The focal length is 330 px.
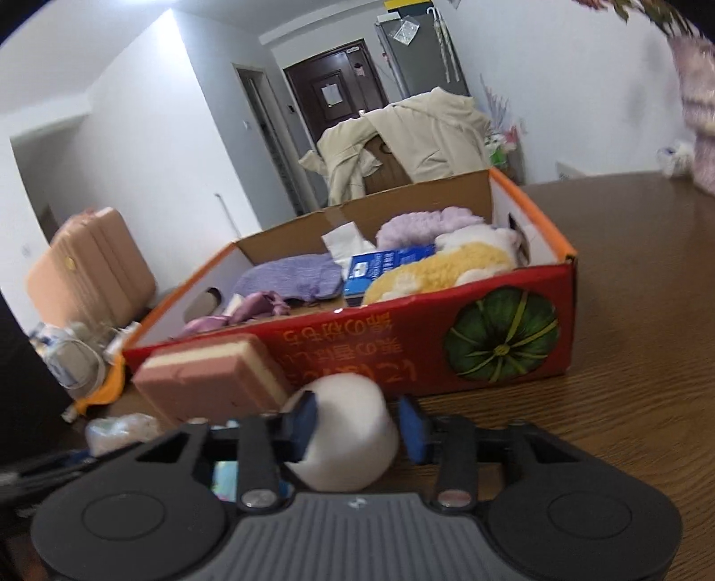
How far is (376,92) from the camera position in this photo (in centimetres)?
362.1

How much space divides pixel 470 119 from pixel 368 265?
785 millimetres

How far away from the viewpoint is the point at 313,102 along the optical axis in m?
3.792

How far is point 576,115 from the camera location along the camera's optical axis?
0.745 metres

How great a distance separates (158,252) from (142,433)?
341.6cm

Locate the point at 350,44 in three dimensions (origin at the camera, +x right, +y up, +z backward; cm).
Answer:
(-12.2, 364.4, -322.9)

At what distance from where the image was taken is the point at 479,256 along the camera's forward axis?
6.93 inches

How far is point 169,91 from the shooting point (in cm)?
194.4

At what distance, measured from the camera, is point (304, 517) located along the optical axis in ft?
0.167

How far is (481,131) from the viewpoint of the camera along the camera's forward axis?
78.9 centimetres

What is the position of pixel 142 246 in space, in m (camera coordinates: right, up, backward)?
(-2.275, 0.794, -2.885)

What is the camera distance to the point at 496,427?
0.496 feet

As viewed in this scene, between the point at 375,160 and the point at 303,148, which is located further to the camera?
the point at 303,148

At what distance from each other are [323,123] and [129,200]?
2733 millimetres

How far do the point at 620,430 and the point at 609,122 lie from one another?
3.051 ft

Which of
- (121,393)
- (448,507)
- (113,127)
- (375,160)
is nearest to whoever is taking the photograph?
(448,507)

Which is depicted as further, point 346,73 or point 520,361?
point 346,73
